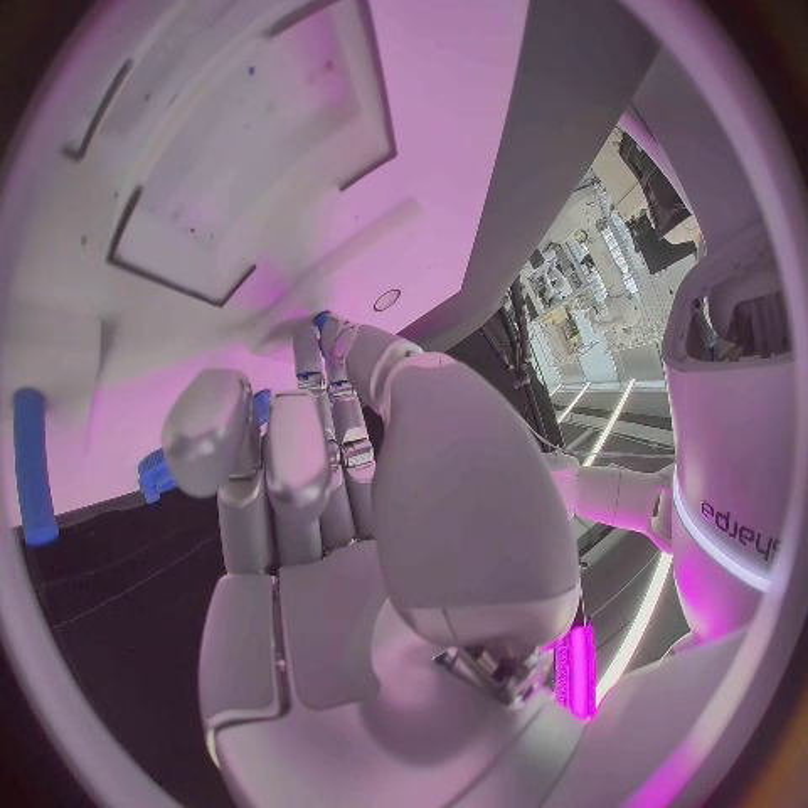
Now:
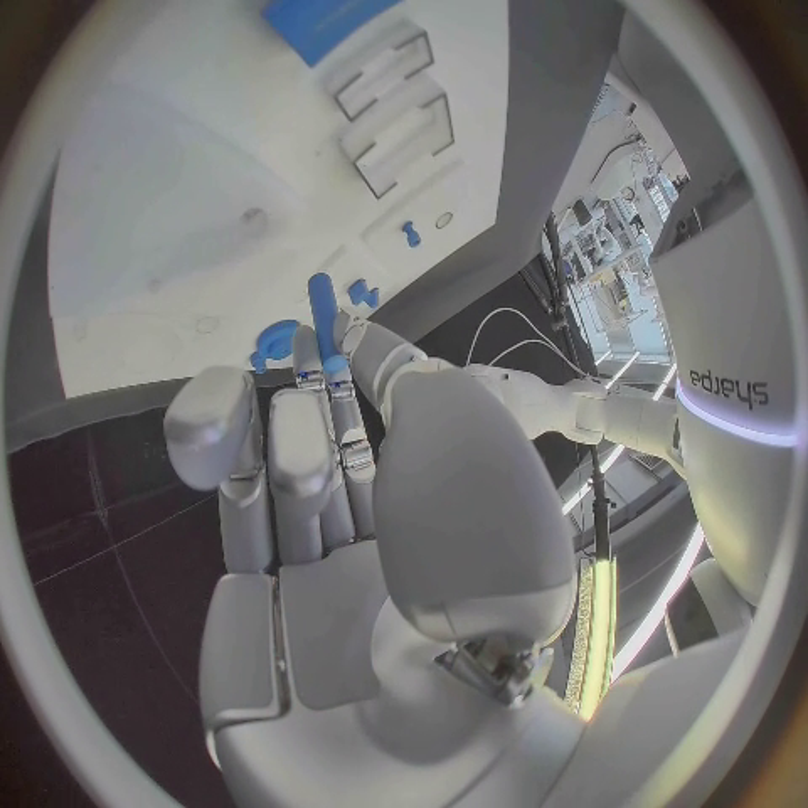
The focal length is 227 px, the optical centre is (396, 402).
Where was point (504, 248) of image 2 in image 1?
[466, 312]
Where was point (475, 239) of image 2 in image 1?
[433, 311]
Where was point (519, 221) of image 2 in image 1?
[488, 283]
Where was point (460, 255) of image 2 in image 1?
[413, 330]
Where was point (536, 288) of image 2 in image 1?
[497, 345]
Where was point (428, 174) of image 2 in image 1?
[351, 231]
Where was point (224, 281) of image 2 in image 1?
[59, 439]
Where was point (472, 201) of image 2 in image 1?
[432, 268]
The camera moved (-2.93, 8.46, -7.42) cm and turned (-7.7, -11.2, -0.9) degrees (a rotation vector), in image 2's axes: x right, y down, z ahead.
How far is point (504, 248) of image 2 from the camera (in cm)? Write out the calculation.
Same point in image 1: (466, 312)
Lens distortion: too large to triangulate
Estimated depth ≈ 38.8 cm
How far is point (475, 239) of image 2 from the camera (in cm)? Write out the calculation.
Same point in image 1: (433, 311)
Lens distortion: too large to triangulate
Estimated depth ≈ 30.6 cm
